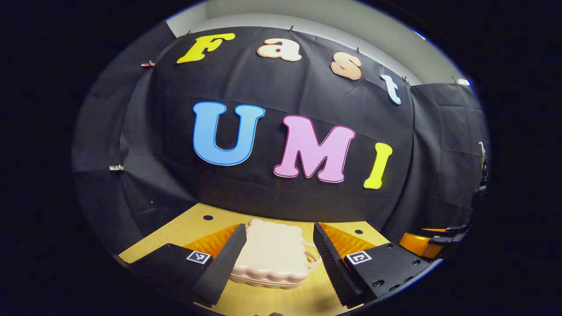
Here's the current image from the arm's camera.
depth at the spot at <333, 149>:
23.6 inches.
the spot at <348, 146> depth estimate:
24.3 inches.
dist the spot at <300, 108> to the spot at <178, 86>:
27.5 inches.
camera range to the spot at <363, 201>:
27.2 inches.
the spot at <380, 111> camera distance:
22.3 inches.
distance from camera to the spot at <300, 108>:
22.4 inches.
